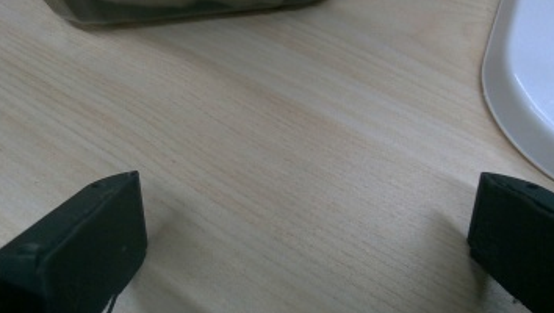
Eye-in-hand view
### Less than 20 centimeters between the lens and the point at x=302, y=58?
Yes.

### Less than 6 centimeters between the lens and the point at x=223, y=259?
No.

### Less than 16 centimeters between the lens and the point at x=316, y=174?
Yes.

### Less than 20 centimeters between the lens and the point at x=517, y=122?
Yes.

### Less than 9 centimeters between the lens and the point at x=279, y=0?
No.

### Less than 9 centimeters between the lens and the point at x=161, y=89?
No.

